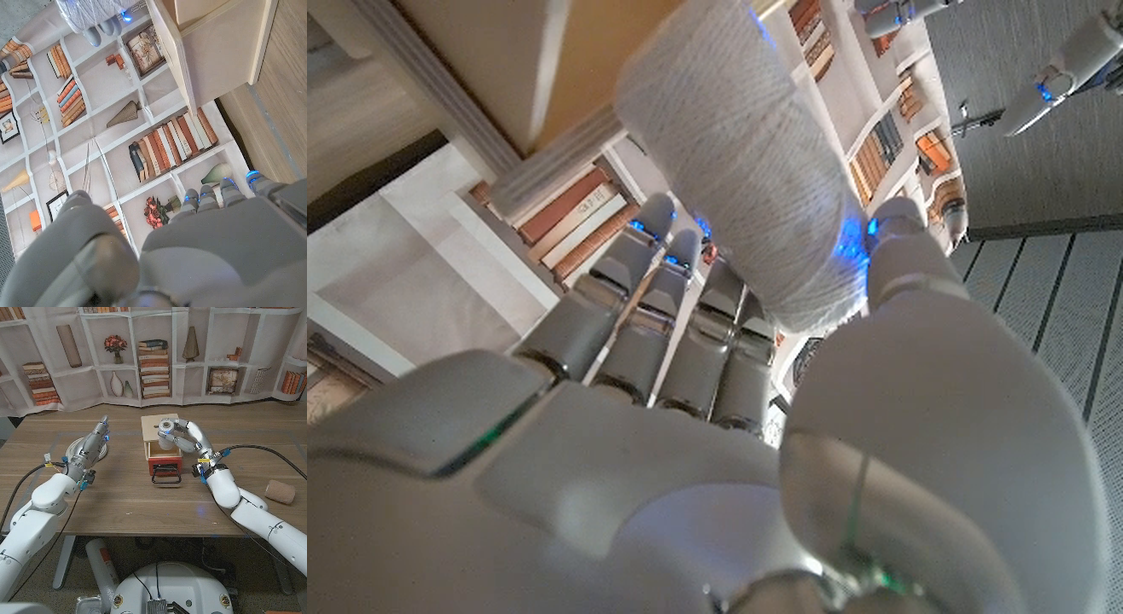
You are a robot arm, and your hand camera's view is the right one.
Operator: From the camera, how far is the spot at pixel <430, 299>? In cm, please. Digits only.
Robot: 42
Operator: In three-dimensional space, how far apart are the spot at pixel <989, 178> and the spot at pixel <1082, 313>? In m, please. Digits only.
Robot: 0.76
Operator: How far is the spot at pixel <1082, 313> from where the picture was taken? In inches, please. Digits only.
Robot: 56
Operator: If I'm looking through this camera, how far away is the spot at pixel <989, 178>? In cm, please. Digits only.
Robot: 184
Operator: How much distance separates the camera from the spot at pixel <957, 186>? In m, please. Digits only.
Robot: 1.02
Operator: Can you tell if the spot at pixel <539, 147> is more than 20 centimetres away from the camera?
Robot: No
